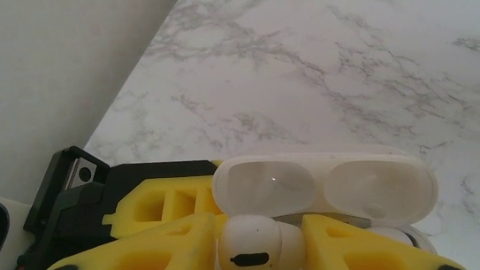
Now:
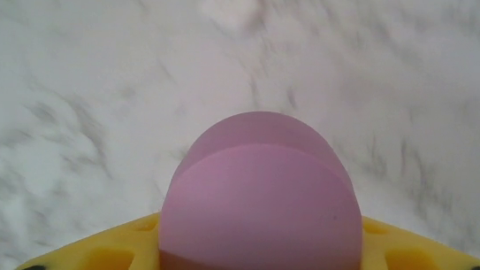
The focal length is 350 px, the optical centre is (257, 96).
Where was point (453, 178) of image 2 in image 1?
out of view
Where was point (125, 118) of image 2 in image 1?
hidden
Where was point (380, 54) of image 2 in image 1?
out of view
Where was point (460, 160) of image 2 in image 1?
out of view
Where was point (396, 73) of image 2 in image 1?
out of view
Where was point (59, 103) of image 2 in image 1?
hidden
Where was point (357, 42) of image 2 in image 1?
out of view
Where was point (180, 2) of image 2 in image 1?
[332, 131]
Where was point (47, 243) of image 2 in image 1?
out of view
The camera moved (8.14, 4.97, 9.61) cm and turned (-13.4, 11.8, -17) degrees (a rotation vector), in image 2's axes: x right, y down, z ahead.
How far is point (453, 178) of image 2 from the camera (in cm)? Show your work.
In image 1: out of view, so can't triangulate
Depth ≈ 26.5 cm
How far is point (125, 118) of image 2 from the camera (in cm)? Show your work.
In image 1: hidden, so can't triangulate
Depth ≈ 31.4 cm
